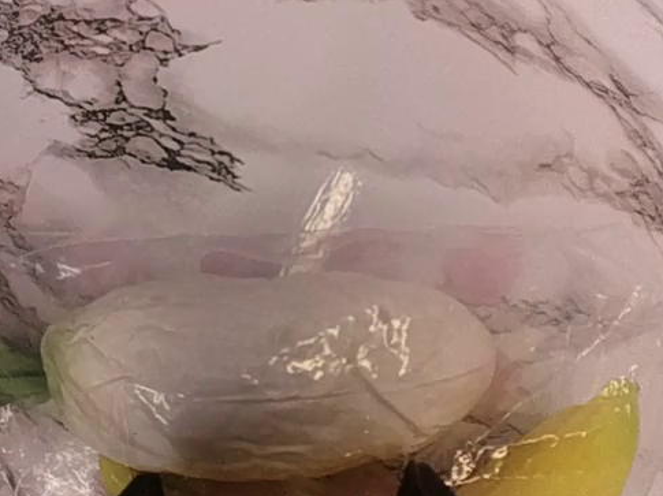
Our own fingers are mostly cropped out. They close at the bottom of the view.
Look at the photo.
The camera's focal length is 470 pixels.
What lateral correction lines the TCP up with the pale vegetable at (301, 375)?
Right: 0.5 centimetres.
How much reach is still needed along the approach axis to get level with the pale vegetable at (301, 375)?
2.8 centimetres.
